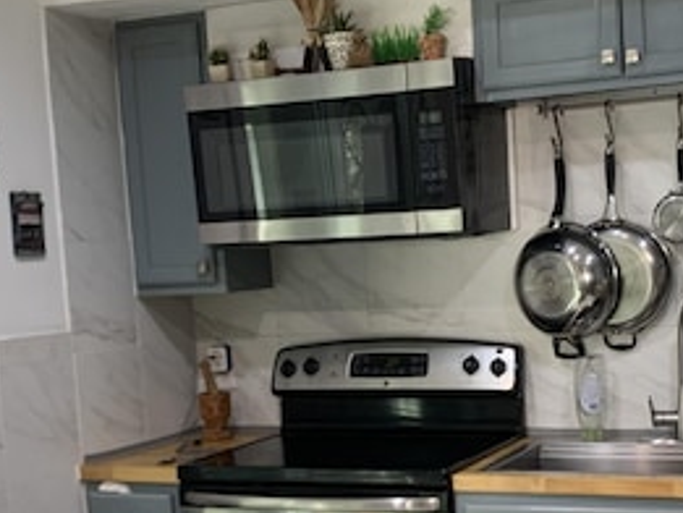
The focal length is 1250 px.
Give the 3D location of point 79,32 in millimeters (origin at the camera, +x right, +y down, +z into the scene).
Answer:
(-731, -620, 3647)

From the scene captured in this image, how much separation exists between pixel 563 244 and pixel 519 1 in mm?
648

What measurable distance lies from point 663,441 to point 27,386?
66.3 inches

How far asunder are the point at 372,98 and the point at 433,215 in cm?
34

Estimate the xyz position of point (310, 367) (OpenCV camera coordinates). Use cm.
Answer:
(-9, 34, 379)

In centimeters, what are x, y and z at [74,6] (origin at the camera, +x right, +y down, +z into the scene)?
(-72, -66, 351)

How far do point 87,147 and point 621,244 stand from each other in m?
1.52

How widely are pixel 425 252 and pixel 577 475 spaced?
39.6 inches

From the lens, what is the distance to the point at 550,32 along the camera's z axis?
3191mm

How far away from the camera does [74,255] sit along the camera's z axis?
3545 millimetres

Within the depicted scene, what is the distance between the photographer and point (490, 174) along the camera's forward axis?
11.2ft

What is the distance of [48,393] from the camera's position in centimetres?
338

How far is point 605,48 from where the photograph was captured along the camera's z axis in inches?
123

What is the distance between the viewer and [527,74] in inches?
127

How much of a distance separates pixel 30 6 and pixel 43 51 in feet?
0.39

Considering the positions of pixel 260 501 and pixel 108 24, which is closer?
pixel 260 501

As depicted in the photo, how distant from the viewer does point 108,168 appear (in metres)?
3.73

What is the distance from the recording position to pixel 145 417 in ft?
12.4

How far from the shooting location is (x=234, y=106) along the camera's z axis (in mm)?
3434
